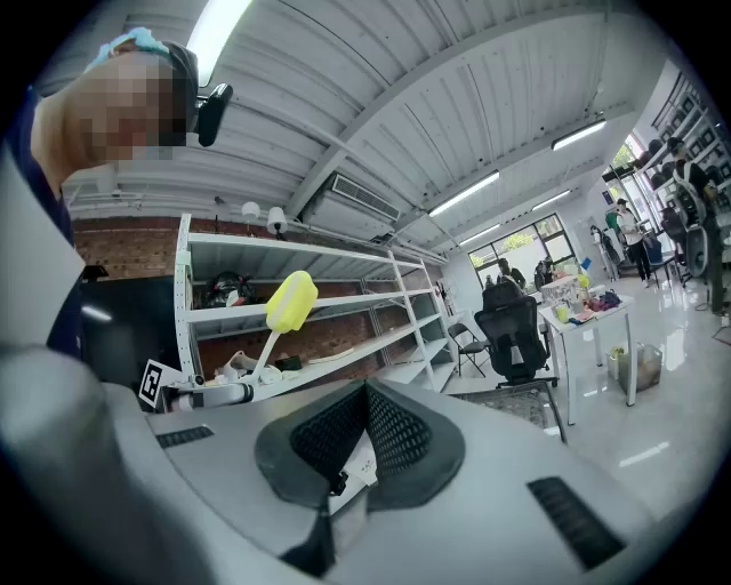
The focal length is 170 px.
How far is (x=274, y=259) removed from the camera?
1210mm

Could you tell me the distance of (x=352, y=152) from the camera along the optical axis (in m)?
1.301

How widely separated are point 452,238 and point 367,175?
319.4cm

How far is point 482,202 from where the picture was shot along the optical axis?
3.120 meters

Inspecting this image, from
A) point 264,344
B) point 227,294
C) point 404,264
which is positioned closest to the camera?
point 227,294

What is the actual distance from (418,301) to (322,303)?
2200 mm

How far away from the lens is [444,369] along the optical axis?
92.37 inches

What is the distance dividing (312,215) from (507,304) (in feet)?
6.885

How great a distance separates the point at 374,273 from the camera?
2.438 m

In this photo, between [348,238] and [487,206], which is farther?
[487,206]

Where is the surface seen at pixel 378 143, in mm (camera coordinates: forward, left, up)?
(1481, -128, 1577)

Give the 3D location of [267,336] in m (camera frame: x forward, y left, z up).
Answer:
(1.360, 0.858, -0.378)

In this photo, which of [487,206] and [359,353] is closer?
[359,353]

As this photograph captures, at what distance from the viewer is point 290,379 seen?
81.0 cm

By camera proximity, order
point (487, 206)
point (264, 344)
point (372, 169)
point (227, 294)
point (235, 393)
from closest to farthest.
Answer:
point (235, 393)
point (227, 294)
point (264, 344)
point (372, 169)
point (487, 206)

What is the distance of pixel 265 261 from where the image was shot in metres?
1.173

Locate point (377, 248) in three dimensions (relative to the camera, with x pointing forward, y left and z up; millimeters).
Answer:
(3041, -197, 802)

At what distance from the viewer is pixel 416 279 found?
2.985m

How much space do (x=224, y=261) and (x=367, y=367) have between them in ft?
6.132

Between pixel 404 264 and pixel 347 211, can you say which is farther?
pixel 404 264

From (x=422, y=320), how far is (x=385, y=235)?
5.231 ft

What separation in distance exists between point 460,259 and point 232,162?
259.18 inches

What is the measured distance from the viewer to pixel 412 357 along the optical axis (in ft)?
7.070
